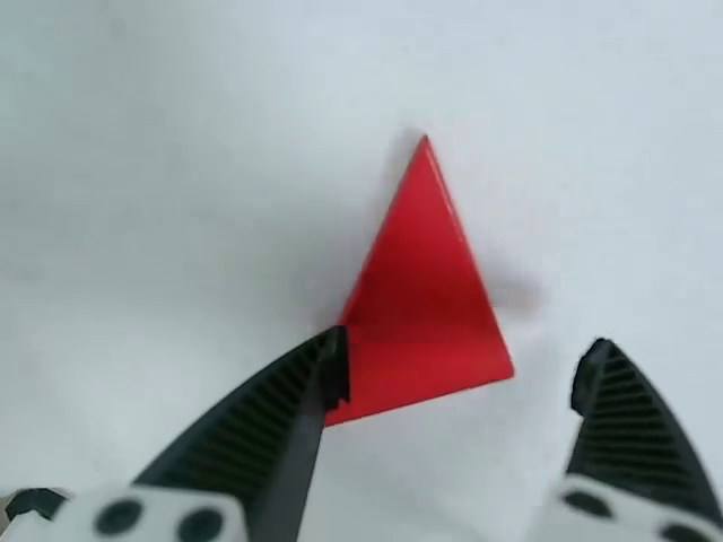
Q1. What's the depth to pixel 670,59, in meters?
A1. About 0.104m.

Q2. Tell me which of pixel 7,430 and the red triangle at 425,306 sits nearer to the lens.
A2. The red triangle at 425,306.

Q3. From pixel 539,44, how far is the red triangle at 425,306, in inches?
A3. About 2.7in.

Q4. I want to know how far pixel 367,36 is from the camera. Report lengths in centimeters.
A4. About 10.8cm.

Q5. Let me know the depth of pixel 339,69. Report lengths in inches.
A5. About 4.4in.

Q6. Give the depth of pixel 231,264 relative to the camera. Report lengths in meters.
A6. About 0.136m.

